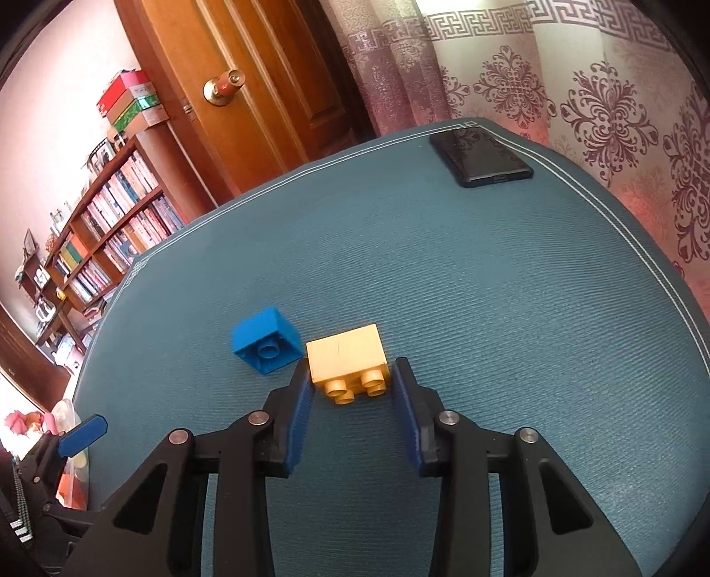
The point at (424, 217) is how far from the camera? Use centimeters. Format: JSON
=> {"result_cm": 20.9}
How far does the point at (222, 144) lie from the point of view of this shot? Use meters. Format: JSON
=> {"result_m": 0.445}
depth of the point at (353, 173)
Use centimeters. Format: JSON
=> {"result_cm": 31.8}
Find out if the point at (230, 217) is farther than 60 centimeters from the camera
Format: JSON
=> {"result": false}
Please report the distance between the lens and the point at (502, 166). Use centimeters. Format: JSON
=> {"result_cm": 21.1}
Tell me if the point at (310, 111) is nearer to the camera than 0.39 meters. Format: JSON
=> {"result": false}
